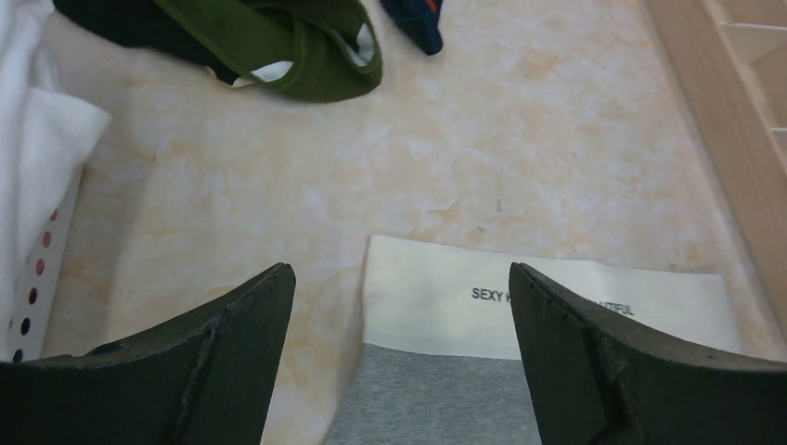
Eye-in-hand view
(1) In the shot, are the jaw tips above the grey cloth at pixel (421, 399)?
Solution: yes
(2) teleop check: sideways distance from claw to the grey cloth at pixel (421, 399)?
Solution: 0.013 m right
